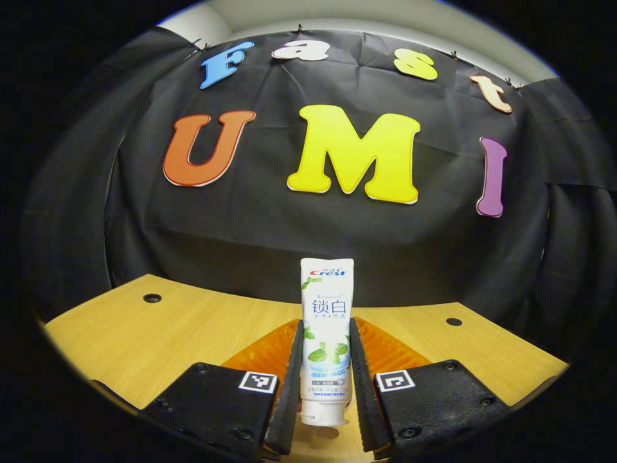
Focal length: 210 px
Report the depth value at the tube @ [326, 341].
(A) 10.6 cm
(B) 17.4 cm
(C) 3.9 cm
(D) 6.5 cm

A

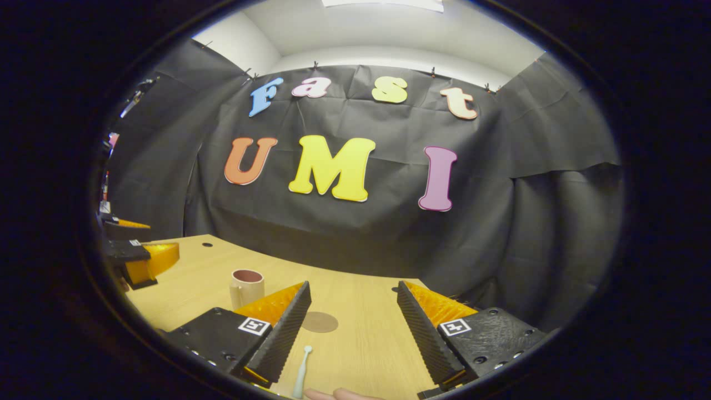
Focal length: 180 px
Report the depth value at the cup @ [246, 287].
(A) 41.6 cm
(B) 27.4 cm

B

